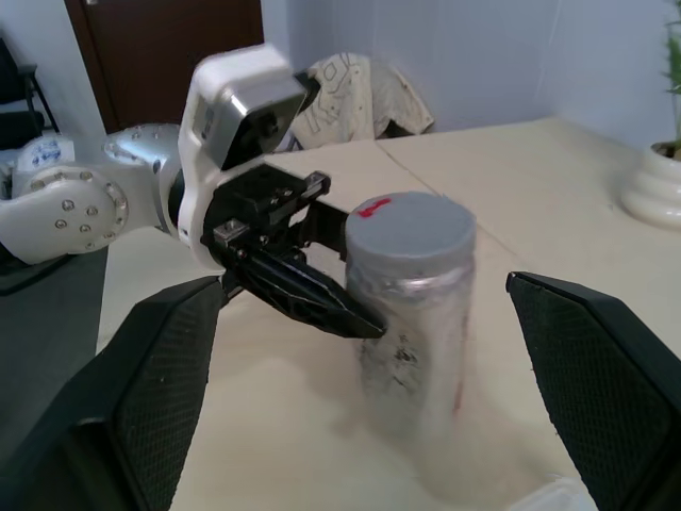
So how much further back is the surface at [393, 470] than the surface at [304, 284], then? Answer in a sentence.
Along the optical axis, the surface at [393, 470] is offset behind the surface at [304, 284] by 3.0 in.

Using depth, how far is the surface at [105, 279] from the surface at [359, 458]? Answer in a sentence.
Taking depth into account, the surface at [105, 279] and the surface at [359, 458] are 11.1 in apart.

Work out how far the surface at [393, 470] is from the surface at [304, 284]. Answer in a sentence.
Measured in 3D, the distance from the surface at [393, 470] to the surface at [304, 284] is 5.8 in.

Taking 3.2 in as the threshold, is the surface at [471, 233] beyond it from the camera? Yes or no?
yes

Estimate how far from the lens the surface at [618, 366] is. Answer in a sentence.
The scene depth at the surface at [618, 366] is 2.5 in.

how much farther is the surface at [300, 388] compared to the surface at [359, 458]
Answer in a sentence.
Subtracting the depth of the surface at [359, 458] from that of the surface at [300, 388] gives 1.5 in.

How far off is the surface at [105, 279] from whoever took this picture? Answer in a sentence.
In this image, the depth of the surface at [105, 279] is roughly 15.3 in.

